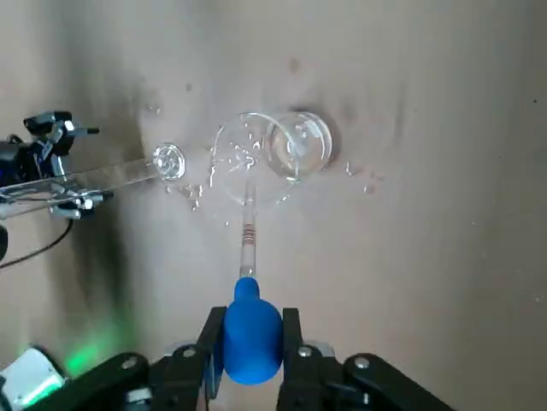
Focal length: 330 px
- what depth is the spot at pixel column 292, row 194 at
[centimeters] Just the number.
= 44.3
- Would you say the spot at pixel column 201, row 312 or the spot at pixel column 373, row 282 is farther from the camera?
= spot at pixel column 201, row 312
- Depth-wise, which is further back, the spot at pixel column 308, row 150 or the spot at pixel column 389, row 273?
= spot at pixel column 389, row 273
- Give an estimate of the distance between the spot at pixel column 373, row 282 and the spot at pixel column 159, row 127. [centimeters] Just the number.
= 38.5
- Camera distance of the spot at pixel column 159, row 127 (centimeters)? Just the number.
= 50.7
